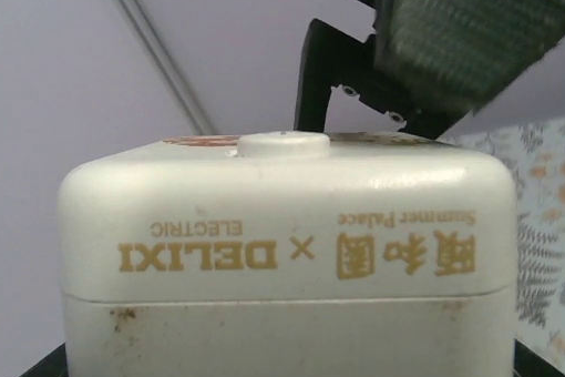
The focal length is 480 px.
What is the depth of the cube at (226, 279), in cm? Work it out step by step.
Actual size ≈ 5.2 cm
Opposite edges: (62, 279), (515, 279)
Size in the image = 515 - 62 = 453 px
Distance from the camera = focal length × actual size / size in the image = 480 × 5.2 / 453 = 5.5 cm
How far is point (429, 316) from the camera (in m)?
0.052
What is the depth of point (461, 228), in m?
0.052
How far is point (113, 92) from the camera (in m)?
0.741
